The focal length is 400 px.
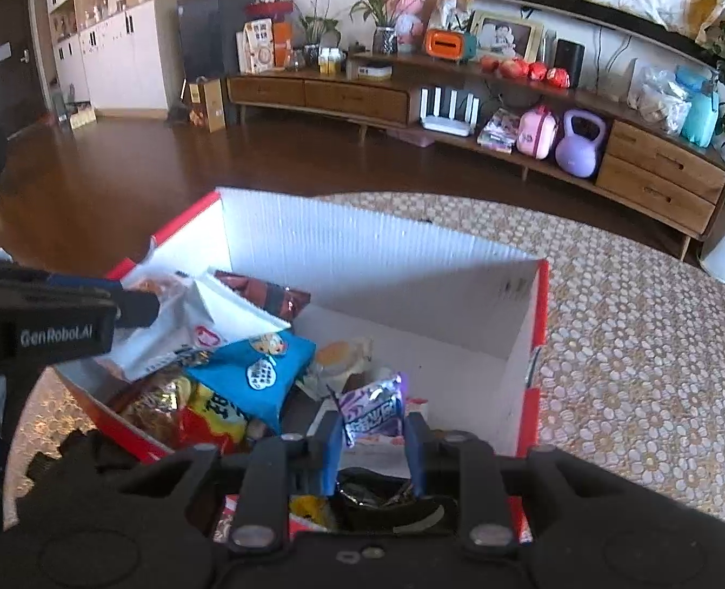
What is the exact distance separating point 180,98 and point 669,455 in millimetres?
3098

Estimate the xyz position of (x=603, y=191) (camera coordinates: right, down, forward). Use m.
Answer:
(0.938, -0.426, 1.344)

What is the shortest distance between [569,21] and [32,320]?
6.404ft

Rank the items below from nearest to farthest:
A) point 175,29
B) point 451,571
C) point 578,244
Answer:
1. point 451,571
2. point 578,244
3. point 175,29

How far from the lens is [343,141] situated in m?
1.961

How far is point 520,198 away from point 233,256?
1.456 m

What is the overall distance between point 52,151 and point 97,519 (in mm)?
3897

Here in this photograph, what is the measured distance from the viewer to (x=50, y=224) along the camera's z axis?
161.0 centimetres

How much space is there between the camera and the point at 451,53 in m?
1.463

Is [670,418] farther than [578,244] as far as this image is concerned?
No

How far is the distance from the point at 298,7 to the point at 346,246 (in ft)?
7.599

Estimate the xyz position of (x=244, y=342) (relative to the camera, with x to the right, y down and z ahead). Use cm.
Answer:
(-7.2, 2.9, 23.8)

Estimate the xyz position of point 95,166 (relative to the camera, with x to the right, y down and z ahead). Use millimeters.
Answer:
(-1698, -850, 2073)

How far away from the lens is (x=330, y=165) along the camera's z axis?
176.5 centimetres

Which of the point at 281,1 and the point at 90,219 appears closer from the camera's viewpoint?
the point at 90,219

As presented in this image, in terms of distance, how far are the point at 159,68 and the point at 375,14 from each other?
166.9 cm

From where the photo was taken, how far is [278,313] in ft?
0.979

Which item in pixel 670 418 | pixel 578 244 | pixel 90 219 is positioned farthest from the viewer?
pixel 90 219

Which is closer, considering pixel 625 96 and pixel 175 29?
pixel 625 96

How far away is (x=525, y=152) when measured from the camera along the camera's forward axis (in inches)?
57.97

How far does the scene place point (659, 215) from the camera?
1.240 metres

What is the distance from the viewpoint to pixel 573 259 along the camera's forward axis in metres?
0.439

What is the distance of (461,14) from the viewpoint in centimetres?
143.8
